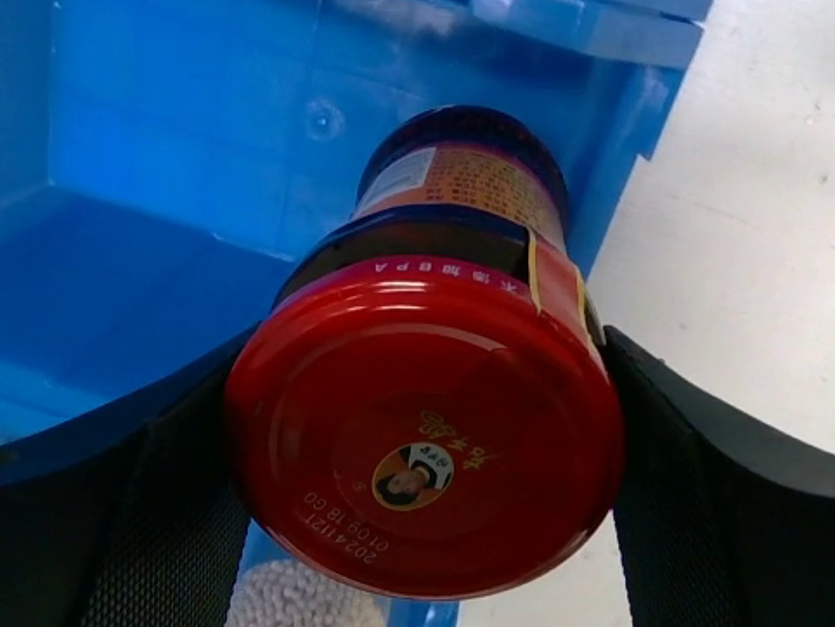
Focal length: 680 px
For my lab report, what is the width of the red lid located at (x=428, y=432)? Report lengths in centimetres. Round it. roughly 6 cm
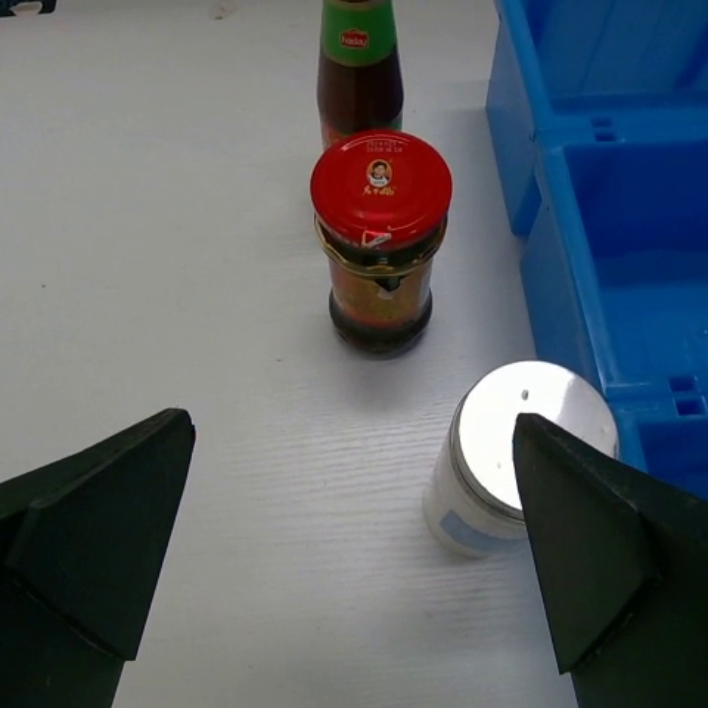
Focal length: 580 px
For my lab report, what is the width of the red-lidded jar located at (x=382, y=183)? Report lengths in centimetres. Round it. roughly 6 cm
